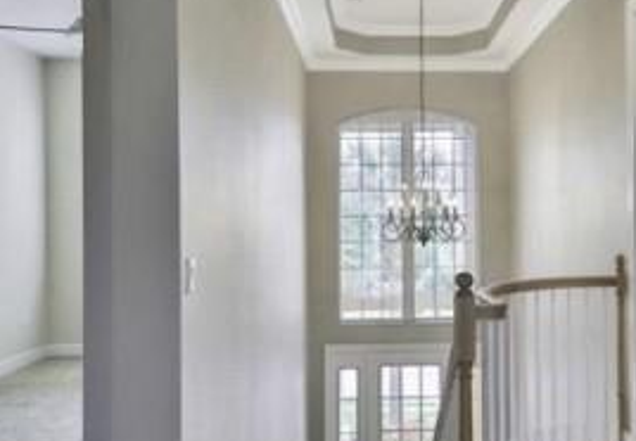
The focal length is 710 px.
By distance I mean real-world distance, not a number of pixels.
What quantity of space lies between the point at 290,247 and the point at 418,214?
1439 mm

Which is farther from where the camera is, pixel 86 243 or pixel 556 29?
pixel 556 29

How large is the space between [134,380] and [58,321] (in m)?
6.05

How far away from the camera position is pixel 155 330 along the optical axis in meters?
2.35

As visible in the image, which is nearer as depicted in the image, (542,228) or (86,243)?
(86,243)

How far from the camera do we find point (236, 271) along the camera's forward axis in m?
3.48

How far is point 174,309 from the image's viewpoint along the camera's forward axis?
93.9 inches

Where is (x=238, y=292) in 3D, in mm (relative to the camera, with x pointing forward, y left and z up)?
(3545, 371, -350)

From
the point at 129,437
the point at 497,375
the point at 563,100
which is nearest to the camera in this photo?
the point at 129,437

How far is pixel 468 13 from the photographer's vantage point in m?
6.26

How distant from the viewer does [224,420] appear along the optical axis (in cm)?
322

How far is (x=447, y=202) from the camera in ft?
24.5

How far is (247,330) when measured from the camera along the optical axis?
3.82 metres

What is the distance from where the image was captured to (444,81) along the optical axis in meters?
7.30

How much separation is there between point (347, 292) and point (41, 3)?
386 cm

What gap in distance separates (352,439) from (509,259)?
2.47 meters

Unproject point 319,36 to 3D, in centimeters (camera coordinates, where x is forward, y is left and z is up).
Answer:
(650, -3, 167)

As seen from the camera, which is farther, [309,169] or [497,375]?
[309,169]

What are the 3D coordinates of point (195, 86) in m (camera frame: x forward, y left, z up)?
(2.69, 0.44, 0.49)

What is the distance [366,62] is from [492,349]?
4.78 meters

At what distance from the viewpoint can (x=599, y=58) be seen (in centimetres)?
421

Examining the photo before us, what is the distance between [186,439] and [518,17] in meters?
4.51

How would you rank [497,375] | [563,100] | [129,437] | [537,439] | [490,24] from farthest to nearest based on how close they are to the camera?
[490,24]
[563,100]
[537,439]
[497,375]
[129,437]
